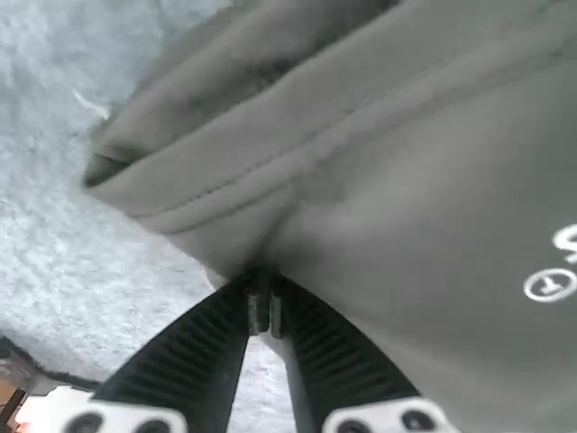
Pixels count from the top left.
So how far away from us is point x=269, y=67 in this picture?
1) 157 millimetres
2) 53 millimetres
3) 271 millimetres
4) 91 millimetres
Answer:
4
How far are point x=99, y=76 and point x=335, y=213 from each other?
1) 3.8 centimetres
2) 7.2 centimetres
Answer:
2
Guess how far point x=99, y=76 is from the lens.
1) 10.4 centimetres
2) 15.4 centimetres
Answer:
1
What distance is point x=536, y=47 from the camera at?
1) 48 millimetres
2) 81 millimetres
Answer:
2
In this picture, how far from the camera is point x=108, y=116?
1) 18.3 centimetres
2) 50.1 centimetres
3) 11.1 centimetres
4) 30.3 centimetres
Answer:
3
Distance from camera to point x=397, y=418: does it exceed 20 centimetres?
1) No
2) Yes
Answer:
1
